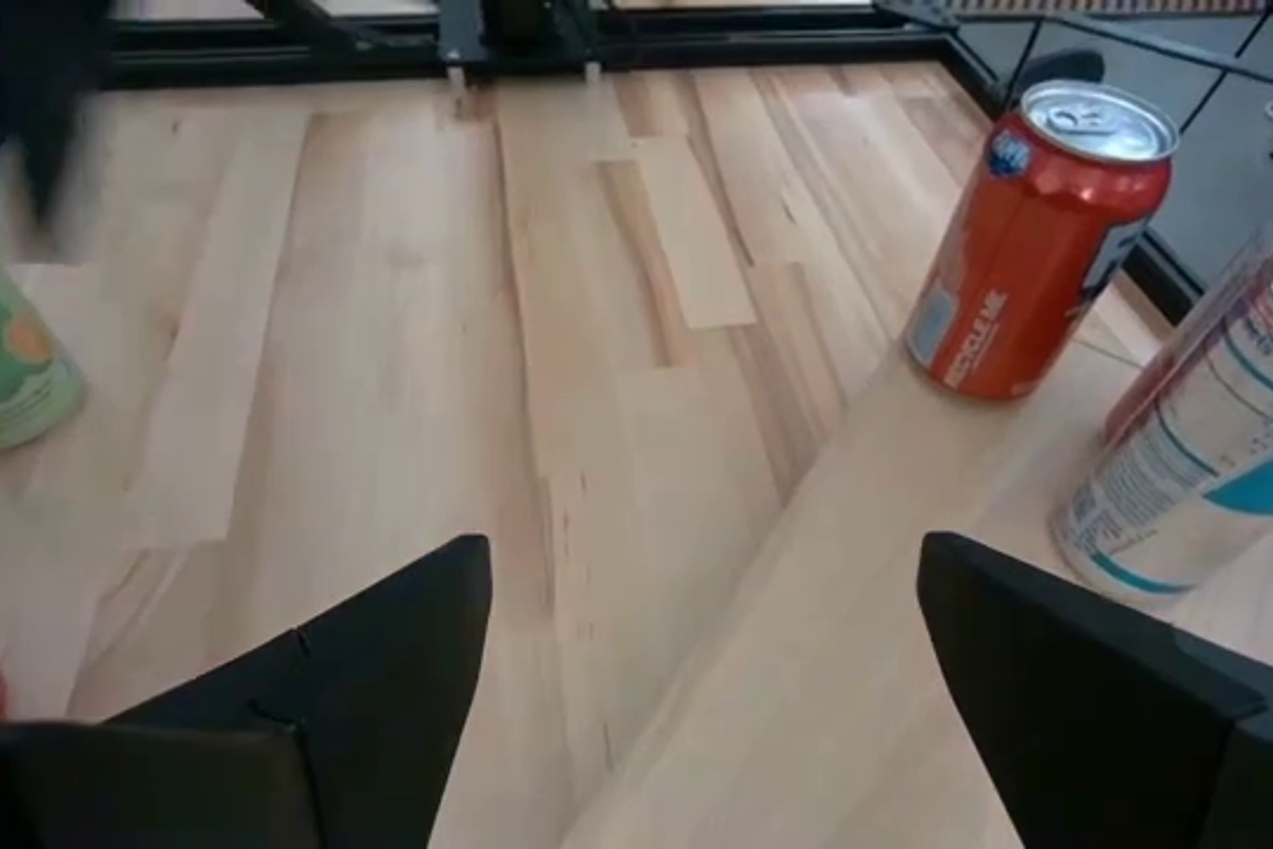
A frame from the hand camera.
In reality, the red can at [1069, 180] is 6.3 cm wide.
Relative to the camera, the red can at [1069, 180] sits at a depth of 26.3 cm.
